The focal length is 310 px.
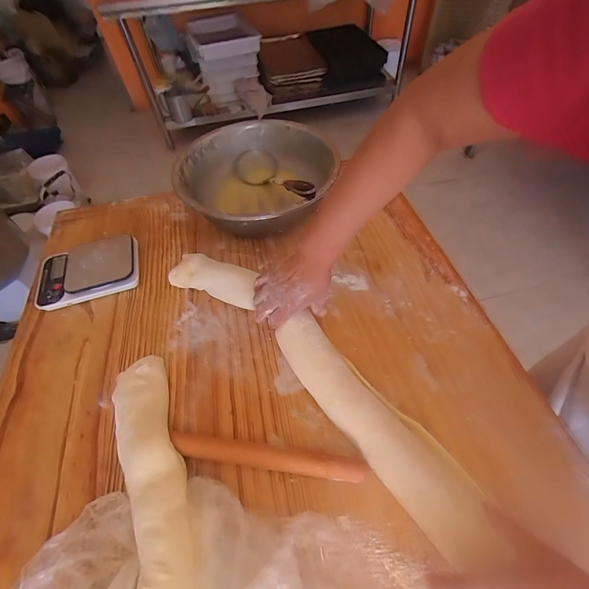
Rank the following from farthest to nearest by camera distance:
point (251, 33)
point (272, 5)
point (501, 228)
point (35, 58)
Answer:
1. point (35, 58)
2. point (501, 228)
3. point (251, 33)
4. point (272, 5)

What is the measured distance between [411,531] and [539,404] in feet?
0.79

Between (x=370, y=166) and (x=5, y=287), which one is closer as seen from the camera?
(x=370, y=166)

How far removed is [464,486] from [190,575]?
0.988 ft

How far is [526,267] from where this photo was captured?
4.293 ft

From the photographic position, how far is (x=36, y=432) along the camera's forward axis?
1.436 feet

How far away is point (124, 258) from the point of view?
1.932 ft

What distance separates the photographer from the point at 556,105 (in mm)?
280

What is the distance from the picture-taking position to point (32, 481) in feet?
1.32

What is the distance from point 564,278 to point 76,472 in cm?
163.0

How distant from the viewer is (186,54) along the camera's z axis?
1.24m

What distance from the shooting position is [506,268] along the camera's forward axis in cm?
133.0

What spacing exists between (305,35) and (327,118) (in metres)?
0.34

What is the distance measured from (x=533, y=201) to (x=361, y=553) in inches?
56.24

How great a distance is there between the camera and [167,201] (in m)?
0.75

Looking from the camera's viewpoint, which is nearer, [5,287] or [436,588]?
[436,588]

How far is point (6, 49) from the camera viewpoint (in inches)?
57.55

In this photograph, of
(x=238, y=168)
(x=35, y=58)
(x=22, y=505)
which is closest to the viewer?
(x=22, y=505)

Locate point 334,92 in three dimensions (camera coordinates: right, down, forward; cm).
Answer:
(17.8, -88.9, 137.6)

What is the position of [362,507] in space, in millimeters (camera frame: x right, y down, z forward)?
(82, 256, 378)

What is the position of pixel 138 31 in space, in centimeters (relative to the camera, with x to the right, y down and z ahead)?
(-57.7, -97.2, 116.0)

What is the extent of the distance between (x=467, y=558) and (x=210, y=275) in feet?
1.64
